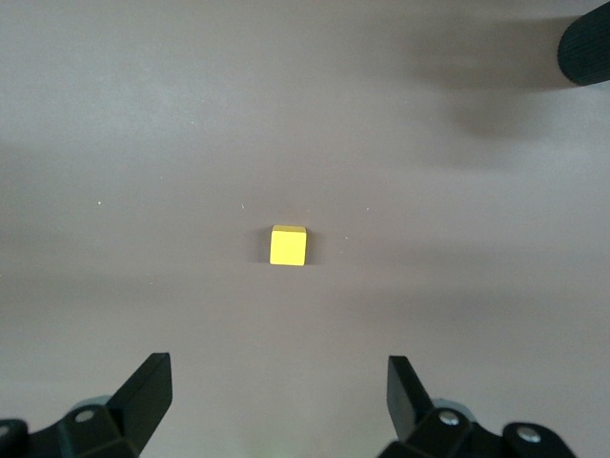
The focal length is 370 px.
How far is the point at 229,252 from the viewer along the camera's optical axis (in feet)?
1.916

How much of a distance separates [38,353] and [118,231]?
26.3 cm

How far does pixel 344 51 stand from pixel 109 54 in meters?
0.338

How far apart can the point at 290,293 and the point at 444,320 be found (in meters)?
0.260

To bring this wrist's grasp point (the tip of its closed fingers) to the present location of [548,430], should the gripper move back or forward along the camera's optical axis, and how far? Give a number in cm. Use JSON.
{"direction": "back", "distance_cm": 6.5}

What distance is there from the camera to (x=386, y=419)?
0.645 metres

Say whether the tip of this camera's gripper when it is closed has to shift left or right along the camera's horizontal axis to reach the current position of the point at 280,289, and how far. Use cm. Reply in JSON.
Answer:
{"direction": "left", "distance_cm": 3.2}

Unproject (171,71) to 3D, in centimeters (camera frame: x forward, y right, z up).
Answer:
(53.0, -19.7, 23.1)

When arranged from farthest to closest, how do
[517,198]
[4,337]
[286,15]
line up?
[4,337], [517,198], [286,15]

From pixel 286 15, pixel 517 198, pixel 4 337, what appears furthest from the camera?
pixel 4 337

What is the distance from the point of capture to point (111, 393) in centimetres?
63.3

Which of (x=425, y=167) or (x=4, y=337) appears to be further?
(x=4, y=337)

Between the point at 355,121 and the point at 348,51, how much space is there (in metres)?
0.099

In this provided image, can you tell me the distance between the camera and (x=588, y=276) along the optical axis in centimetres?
59.5

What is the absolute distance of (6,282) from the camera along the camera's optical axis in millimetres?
592

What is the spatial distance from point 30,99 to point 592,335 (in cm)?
96.4

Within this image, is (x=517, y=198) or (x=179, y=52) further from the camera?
(x=517, y=198)

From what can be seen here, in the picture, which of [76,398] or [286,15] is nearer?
[286,15]

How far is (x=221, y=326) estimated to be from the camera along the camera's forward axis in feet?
2.000

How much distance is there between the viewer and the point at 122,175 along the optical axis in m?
0.559

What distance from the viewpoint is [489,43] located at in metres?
0.525

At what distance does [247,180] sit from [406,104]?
0.262 meters

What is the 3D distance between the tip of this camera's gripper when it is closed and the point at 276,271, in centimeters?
42.9

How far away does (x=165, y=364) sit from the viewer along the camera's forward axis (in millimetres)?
143

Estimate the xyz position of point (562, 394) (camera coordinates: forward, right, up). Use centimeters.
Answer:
(63.7, 44.5, -28.6)

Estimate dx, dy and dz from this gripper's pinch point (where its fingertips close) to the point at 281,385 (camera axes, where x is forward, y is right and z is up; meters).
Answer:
(0.468, -0.033, -0.207)

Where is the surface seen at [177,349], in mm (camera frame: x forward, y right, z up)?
(617, -218, -200)
